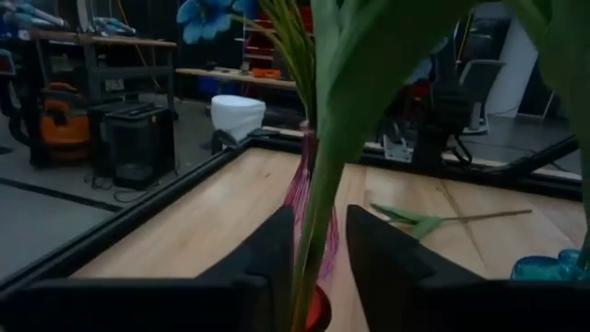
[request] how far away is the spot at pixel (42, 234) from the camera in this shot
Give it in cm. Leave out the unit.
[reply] 157.5
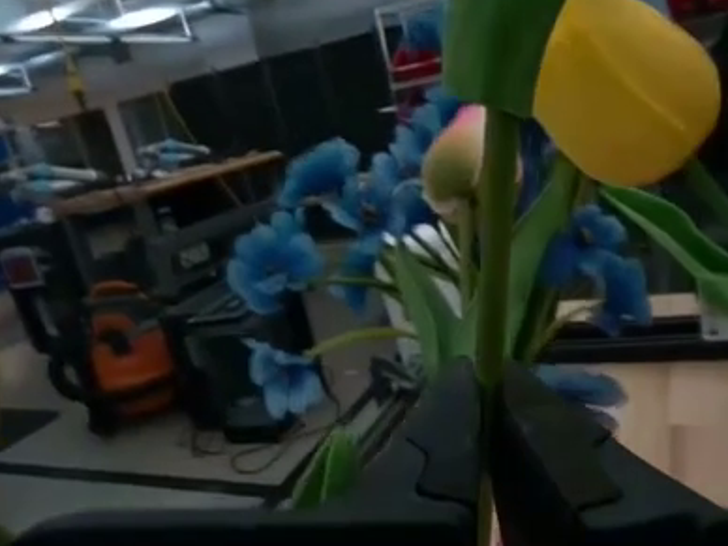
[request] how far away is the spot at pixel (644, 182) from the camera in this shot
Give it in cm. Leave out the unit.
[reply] 12.4
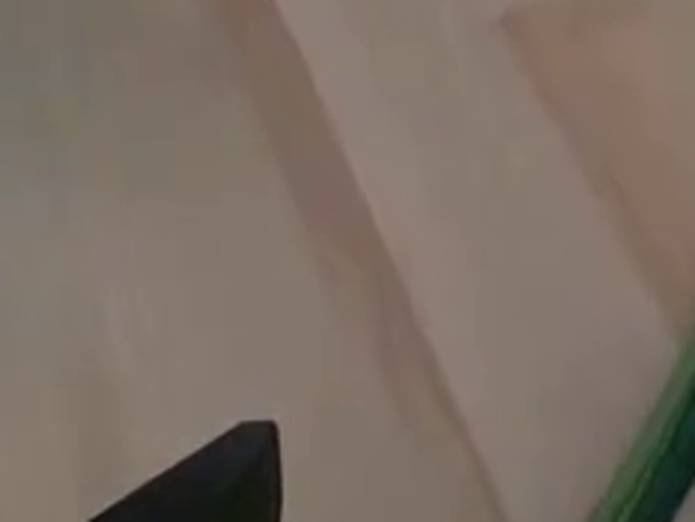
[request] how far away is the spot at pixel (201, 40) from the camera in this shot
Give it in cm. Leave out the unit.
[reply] 23.7
